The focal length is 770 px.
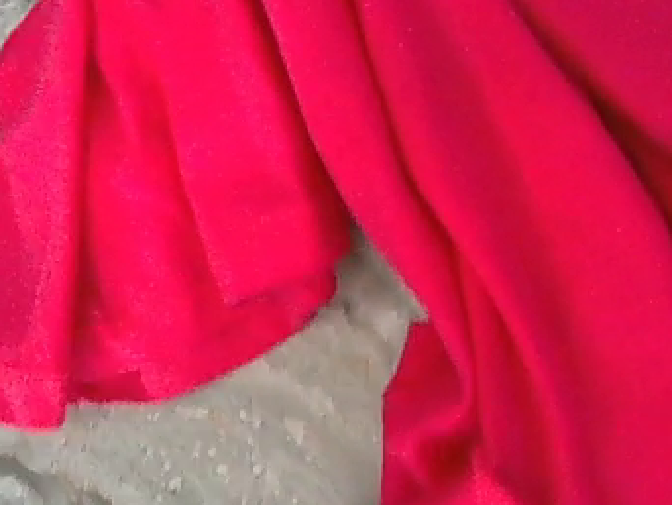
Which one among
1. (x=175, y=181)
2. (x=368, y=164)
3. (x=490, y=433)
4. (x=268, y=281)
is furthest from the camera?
(x=175, y=181)

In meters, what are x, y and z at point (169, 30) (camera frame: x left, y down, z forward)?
(0.053, -0.071, 0.252)

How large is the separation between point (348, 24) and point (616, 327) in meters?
0.105

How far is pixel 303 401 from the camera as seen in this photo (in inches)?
10.78

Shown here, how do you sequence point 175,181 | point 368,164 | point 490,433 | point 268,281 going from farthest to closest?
point 175,181 > point 268,281 > point 368,164 > point 490,433

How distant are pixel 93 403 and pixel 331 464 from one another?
4.21 inches

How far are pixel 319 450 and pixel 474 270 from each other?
0.346 feet

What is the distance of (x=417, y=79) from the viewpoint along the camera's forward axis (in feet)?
0.666

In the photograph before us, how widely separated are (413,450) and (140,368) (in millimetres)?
133

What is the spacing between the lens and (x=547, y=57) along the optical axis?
203mm

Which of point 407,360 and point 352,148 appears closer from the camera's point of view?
point 352,148

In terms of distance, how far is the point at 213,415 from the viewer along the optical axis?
0.288m

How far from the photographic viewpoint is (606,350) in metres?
0.193

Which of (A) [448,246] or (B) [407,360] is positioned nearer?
(A) [448,246]

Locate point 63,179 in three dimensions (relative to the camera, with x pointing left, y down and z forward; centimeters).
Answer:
(9.6, -2.5, 27.2)

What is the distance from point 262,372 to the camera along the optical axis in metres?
0.281

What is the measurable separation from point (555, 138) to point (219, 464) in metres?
0.171

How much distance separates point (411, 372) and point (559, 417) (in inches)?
2.65

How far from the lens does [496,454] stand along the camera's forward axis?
0.183 m

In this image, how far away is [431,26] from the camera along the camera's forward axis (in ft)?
0.677

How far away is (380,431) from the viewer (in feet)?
0.857

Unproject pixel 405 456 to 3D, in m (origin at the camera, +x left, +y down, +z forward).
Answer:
(-0.019, 0.056, 0.205)

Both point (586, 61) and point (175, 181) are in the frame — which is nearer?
point (586, 61)
